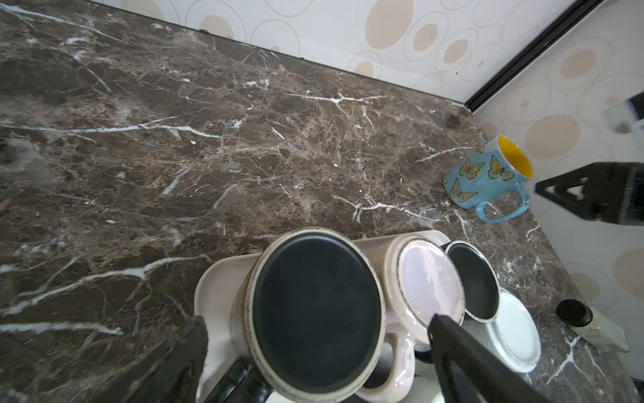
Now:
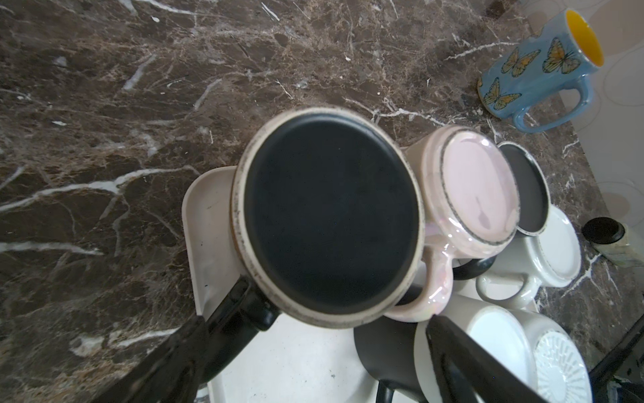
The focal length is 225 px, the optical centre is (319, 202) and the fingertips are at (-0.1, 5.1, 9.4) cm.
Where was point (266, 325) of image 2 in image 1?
[260, 402]
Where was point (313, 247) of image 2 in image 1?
[299, 336]
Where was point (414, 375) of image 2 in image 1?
out of view
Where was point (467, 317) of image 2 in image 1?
[428, 400]
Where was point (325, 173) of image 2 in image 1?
[310, 277]
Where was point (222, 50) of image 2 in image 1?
[239, 162]
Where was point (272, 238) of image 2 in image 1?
[271, 330]
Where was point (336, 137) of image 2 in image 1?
[319, 249]
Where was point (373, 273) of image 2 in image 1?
[344, 358]
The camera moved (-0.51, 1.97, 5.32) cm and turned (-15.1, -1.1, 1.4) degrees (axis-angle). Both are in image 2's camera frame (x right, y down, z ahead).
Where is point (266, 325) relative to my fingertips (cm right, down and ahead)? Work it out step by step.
Match in image 1: (260, 402)
Lens distortion: small, but non-square pixels can throw off triangulation
Depth ≈ 9.9 cm
Right of the camera ≈ -2.3 cm
Down from the camera ≈ 5.0 cm
Offset = (right, down, depth) - fingertips = (-2.3, 5.0, 9.9) - (-0.1, 5.1, 9.4) = (-2.2, -0.1, 0.5) cm
Between the fingers? maybe
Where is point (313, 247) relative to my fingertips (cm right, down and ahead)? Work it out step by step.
Match in image 1: (299, 336)
Lens distortion: small, but non-square pixels can throw off triangulation
Depth ≈ 10.1 cm
Right of the camera = (x - centre x) * depth / focal length = (313 - 319) * 10.1 / 225 = -0.3 cm
Down from the camera = (y - centre y) * depth / focal length = (247 - 202) * 10.1 / 225 = 2.0 cm
Offset = (right, down, depth) - fingertips = (-0.3, 2.0, 10.1) - (-0.1, 5.1, 9.4) = (-0.2, -3.1, 0.7) cm
Between the fingers? no
